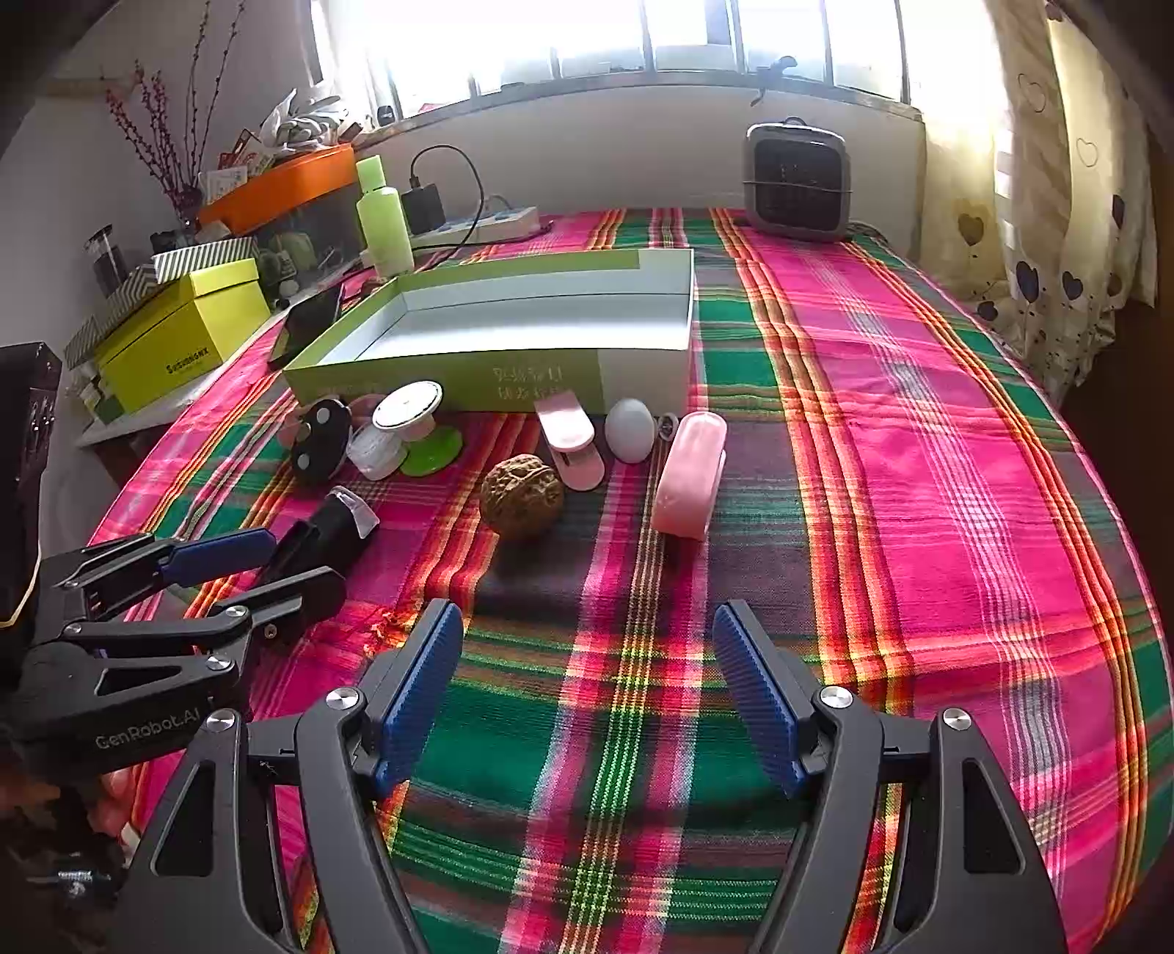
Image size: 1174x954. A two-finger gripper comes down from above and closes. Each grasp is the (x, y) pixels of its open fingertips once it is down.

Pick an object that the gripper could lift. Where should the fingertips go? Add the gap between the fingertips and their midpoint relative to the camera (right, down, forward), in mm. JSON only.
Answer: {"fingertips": [[641, 479], [749, 502]], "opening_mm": 41, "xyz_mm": [40, -1, 160]}

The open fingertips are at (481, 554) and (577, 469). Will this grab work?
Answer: No

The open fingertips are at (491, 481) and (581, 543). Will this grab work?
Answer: Yes

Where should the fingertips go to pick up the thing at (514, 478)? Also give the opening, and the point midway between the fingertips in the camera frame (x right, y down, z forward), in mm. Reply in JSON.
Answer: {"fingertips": [[471, 474], [602, 561]], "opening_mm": 71, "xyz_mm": [-20, 7, 164]}

